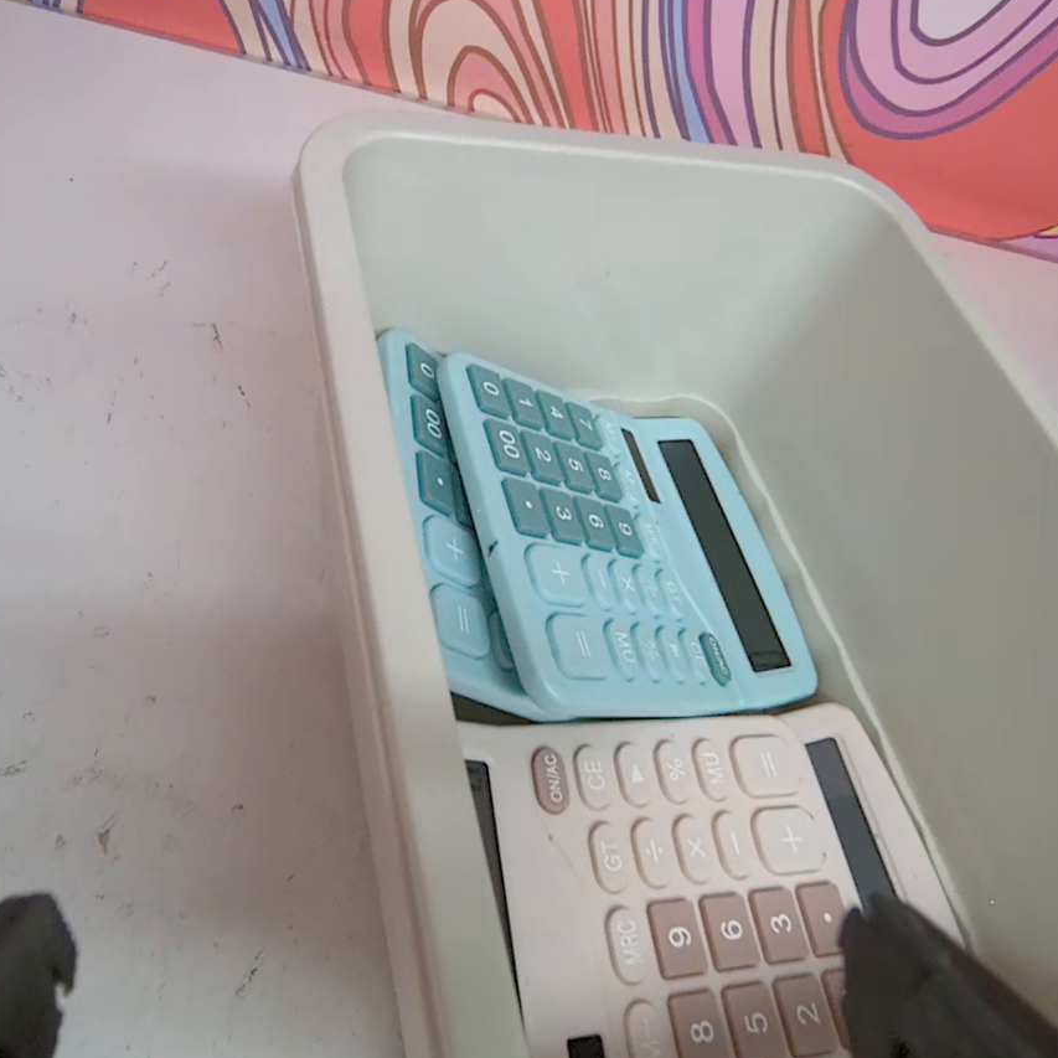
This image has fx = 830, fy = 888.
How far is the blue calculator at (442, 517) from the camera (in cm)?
26.0
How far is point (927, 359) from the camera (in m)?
0.28
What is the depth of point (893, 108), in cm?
56.3
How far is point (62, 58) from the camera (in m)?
0.45
